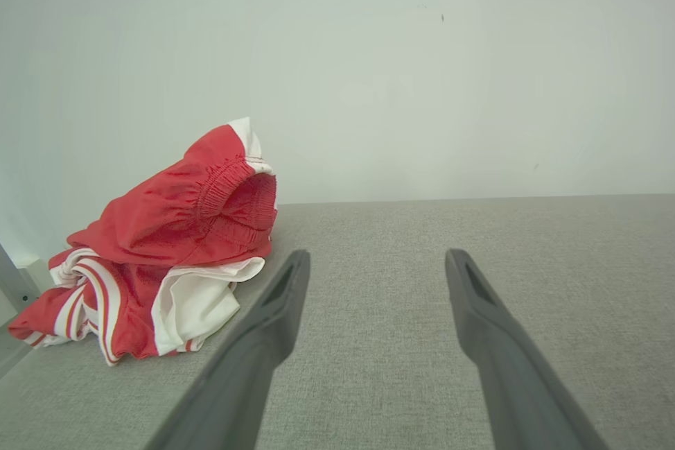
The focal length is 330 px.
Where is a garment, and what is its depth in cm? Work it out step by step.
Pixel: (193, 220)
Edges: (77, 340), (272, 175)
Apparent size = √((272 − 77)² + (340 − 175)²) = 255 px
True size ≈ 22.1 cm
Distance from the camera = focal length × true size ÷ apparent size = 330 × 22.1 ÷ 255 = 28.6 cm
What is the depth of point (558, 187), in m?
0.638
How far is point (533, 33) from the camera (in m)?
0.525
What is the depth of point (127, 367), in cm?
25.0
